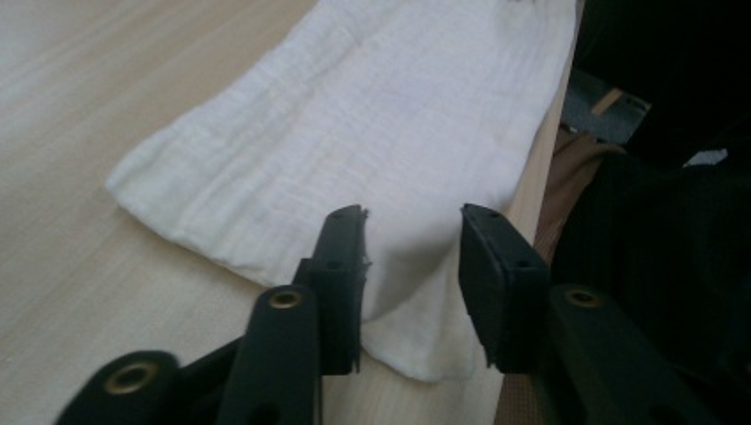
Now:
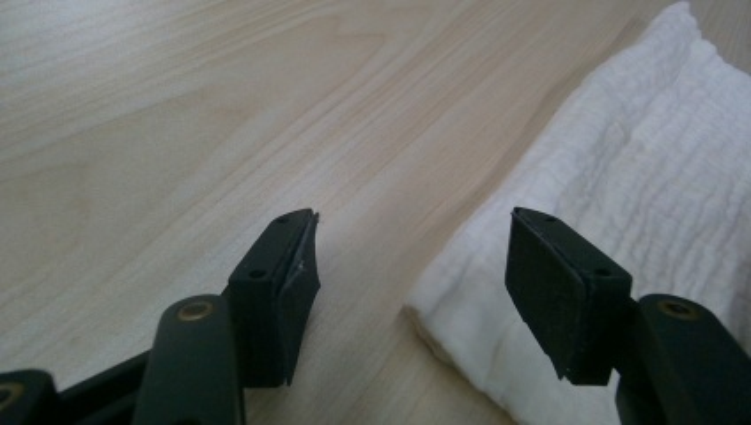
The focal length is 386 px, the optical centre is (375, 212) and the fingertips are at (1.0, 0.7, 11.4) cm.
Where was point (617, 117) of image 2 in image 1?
[342, 22]
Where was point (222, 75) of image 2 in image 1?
out of view
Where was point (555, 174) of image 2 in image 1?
[266, 71]
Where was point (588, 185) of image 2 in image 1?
[305, 76]
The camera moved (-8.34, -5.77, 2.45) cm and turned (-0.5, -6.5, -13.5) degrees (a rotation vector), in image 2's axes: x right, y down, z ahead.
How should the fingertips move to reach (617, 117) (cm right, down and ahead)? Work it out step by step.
Same point in image 1: (342, 22)
Lens distortion: small
With the camera's turn undone = (342, 22) rotated by (0.5, 6.5, 13.5) degrees = (431, 20)
Disparity in x = 431 - 617 = -186 px
Pixels from centre = 431 - 375 = 56 px
Depth = (focal length * move right - pixels from centre * move ahead) / disparity = (386 * (-8.34) - 56 * 2.45) / (-186) = (-3219.24 - 137.2) / (-186) = -3356.44 / (-186) = 18.0 cm
Right of the camera = (x - centre x) * depth / focal length = (617 - 375) * 18.0 / 386 = 11.3 cm
Down from the camera = (y - centre y) * depth / focal length = (117 - 212) * 18.0 / 386 = -4.4 cm
Offset = (right, down, depth) - fingertips = (11.3, -4.4, 18.0) - (1.0, 0.7, 11.4) = (10.3, -5.1, 6.6) cm
Is that point where the fingertips would close? no
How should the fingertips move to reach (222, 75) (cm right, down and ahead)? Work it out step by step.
Same point in image 1: out of view, so can't triangulate
Estimated depth ~ 14.7 cm
Right of the camera = (x - centre x) * depth / focal length = (222 - 375) * 14.7 / 386 = -5.8 cm
Down from the camera = (y - centre y) * depth / focal length = (75 - 212) * 14.7 / 386 = -5.2 cm
Offset = (right, down, depth) - fingertips = (-5.8, -5.2, 14.7) - (1.0, 0.7, 11.4) = (-6.8, -5.9, 3.3) cm
Is that point where the fingertips would close? no
